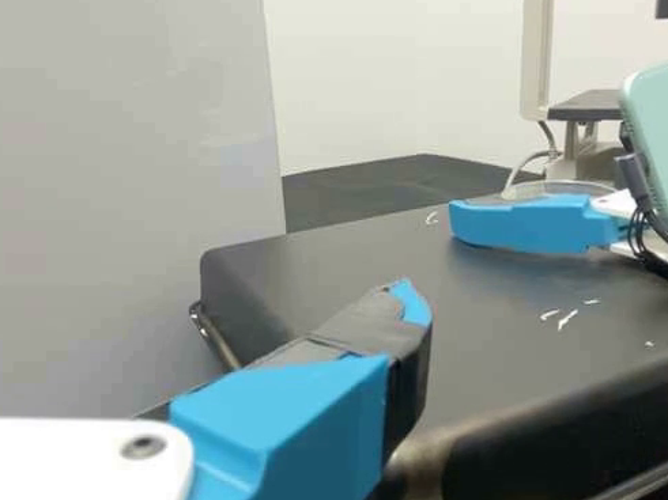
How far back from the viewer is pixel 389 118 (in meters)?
1.452

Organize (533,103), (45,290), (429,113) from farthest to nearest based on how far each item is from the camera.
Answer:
(429,113), (533,103), (45,290)

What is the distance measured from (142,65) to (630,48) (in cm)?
93.3

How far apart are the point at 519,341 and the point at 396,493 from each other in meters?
0.104

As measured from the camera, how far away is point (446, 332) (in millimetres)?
293

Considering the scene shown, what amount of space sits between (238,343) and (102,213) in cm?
14.0

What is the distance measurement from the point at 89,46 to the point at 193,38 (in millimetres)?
72

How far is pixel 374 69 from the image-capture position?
1.399 meters

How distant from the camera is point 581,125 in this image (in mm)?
703

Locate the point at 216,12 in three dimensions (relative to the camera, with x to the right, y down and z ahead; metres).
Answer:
(-0.084, -0.171, 0.434)

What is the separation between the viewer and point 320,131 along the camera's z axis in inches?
53.72

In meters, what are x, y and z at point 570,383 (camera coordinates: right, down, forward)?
(0.093, 0.053, 0.245)

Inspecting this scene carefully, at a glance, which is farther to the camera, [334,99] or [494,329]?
[334,99]

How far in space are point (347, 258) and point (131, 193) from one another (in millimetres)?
161

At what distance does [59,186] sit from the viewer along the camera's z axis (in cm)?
40.2

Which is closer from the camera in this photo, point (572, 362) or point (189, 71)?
point (572, 362)

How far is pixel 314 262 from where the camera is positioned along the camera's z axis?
1.304 feet

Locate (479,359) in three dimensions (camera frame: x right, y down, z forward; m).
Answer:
(0.063, 0.047, 0.267)

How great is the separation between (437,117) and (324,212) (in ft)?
1.754

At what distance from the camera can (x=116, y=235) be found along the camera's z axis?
42.9 cm

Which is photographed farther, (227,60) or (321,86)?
(321,86)

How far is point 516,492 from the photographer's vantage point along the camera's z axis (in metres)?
0.226

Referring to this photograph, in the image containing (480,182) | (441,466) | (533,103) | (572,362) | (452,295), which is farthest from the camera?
(480,182)
